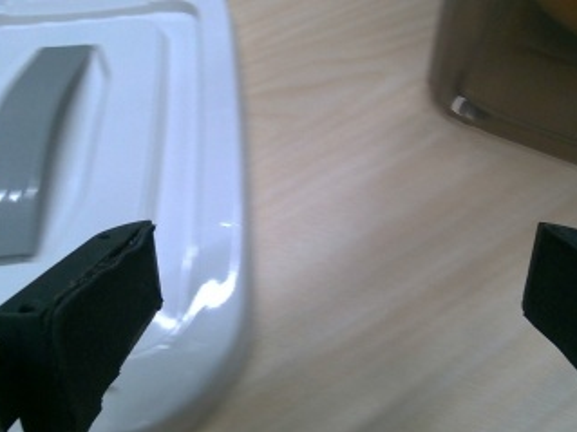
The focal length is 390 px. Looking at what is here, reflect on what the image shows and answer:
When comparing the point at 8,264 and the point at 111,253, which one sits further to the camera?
the point at 8,264

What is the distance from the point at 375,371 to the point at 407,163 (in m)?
0.09

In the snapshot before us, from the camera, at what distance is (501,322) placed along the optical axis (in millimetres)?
130

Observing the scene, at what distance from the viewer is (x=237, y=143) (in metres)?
0.17

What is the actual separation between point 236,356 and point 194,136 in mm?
102

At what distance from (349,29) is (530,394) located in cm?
19.8

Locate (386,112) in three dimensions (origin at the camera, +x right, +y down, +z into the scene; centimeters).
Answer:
(4.7, -4.9, 18.6)

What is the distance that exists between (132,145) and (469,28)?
0.19 m

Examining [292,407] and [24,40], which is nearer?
[292,407]

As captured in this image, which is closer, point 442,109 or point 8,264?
point 8,264

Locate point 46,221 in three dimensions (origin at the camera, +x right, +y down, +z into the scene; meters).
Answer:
(-0.096, 0.002, 0.158)

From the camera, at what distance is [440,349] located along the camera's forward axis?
12.6cm

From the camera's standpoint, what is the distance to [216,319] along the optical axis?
0.436ft

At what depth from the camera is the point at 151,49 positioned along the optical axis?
217 millimetres

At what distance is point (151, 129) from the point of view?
18.5cm

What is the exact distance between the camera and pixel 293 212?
0.515 ft

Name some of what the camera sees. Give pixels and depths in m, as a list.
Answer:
- lid (93, 170): 0.173 m
- box (556, 100): 0.185 m

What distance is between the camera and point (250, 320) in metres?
0.13
